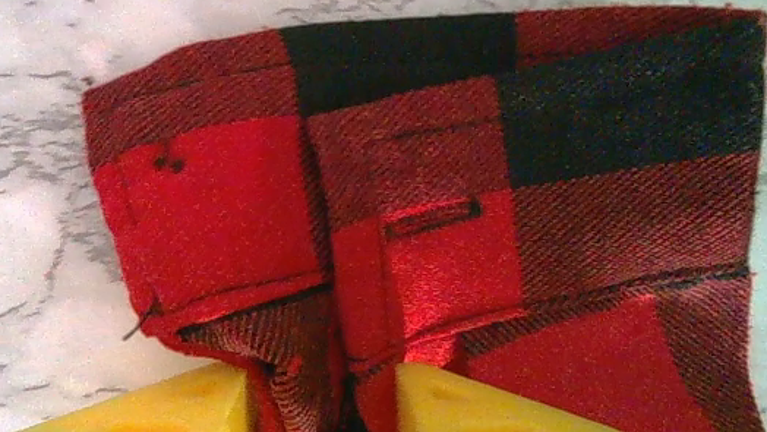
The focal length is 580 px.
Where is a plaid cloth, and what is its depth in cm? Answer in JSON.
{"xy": [505, 199], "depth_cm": 8.7}
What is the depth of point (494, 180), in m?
0.087
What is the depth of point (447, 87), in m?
0.085
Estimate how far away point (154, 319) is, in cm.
8.4
